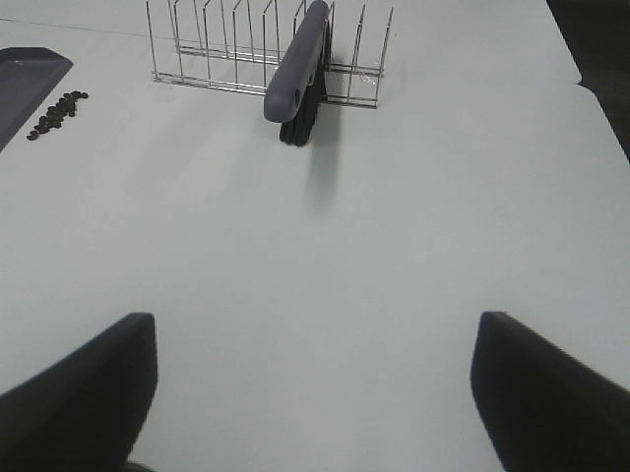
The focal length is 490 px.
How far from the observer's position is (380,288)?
17.55 inches

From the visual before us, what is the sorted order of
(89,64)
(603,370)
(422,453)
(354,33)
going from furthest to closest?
(354,33), (89,64), (603,370), (422,453)

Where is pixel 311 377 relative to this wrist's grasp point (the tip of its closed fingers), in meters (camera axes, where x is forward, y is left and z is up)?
(0.265, 0.003, -0.092)

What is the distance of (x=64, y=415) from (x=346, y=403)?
0.32 meters

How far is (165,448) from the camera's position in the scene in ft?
1.13

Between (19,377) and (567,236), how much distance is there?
0.50 metres

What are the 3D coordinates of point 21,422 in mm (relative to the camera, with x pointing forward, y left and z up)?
(72, 42, -29)

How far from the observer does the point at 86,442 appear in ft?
0.28

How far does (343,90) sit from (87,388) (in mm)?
621

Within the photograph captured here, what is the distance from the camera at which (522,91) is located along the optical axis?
0.69 m

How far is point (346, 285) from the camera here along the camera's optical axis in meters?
0.45

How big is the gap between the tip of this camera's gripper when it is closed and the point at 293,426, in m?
0.27

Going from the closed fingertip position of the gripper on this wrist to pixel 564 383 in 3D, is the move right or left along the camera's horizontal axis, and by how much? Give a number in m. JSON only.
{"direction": "right", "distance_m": 0.042}

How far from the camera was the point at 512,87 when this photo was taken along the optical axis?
691mm

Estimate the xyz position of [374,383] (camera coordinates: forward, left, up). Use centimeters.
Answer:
(38.3, -4.6, -12.8)

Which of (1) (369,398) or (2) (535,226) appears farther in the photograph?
(2) (535,226)

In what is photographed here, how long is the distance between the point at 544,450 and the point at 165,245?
42.0 centimetres

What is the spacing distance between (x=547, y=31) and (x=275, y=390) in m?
0.74

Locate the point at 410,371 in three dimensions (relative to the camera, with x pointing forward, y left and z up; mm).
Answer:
(392, -76, -121)

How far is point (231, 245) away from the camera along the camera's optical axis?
0.47 m

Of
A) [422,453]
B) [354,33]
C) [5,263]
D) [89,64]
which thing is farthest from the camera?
[354,33]

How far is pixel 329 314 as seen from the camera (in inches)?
16.72

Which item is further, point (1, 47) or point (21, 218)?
point (1, 47)

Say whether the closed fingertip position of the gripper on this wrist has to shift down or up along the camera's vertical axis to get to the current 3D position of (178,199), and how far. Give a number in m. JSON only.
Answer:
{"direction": "up", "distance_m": 0.052}

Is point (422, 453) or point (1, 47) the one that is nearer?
point (422, 453)

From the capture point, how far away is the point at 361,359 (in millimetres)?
397

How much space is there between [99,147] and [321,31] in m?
0.28
